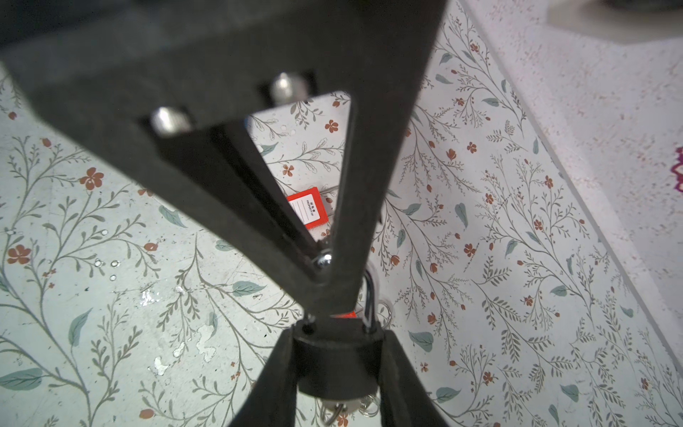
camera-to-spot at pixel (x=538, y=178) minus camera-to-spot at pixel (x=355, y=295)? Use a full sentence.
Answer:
Depth-wise, the spot at pixel (x=538, y=178) exceeds the spot at pixel (x=355, y=295) by 305mm.
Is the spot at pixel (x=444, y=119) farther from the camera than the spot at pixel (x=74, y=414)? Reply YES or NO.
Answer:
YES.
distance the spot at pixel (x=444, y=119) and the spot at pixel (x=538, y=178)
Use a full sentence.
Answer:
A straight line from the spot at pixel (x=444, y=119) to the spot at pixel (x=538, y=178) would be 180mm long.
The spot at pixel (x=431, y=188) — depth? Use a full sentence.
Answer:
The distance between the lens and the spot at pixel (x=431, y=188) is 323mm.
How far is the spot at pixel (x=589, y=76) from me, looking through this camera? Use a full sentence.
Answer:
The distance from the camera to the spot at pixel (x=589, y=76) is 359mm.
